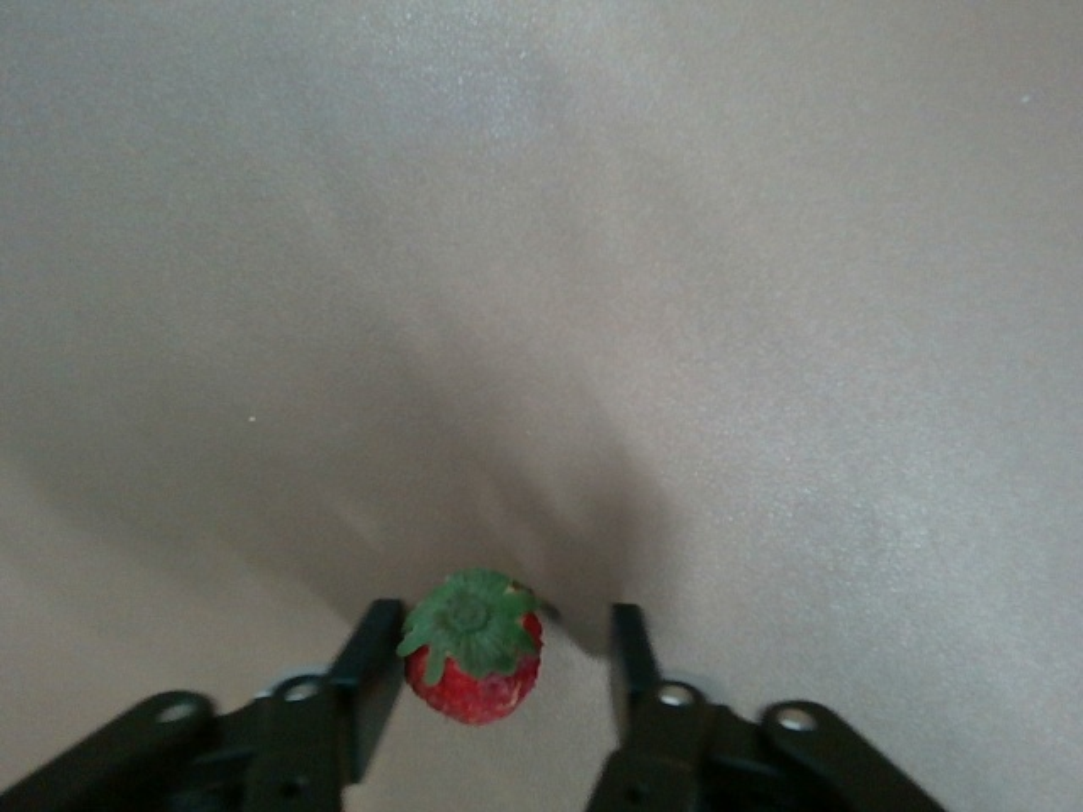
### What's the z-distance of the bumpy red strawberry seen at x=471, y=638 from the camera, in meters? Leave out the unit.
0.137

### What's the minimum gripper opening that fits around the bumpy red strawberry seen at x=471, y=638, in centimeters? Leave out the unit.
3.2

